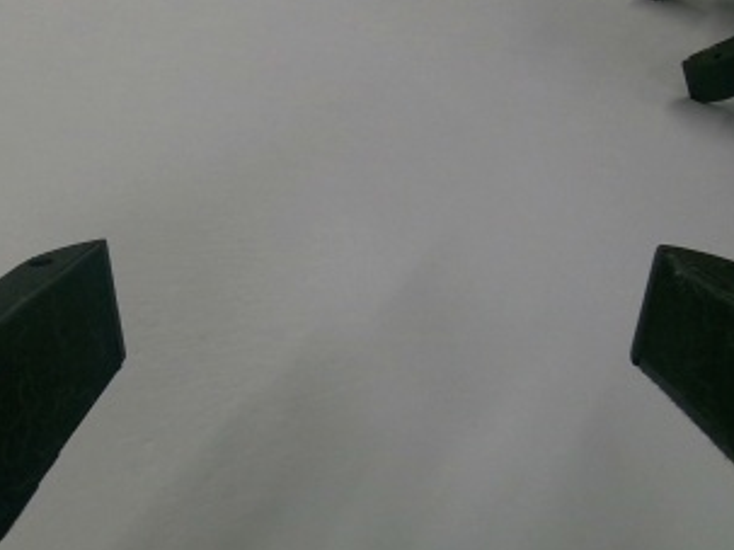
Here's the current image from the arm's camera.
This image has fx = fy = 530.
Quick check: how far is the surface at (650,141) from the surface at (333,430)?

Roughly 17.5 centimeters in a straight line.

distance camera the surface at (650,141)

About 21.9 centimeters from the camera.

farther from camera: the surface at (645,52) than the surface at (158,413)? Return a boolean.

true

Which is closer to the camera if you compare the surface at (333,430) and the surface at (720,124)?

That's the surface at (333,430).

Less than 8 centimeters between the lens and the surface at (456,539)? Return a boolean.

false

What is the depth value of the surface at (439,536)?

That's 13.7 centimeters.

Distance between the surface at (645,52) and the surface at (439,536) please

Roughly 23.3 centimeters.

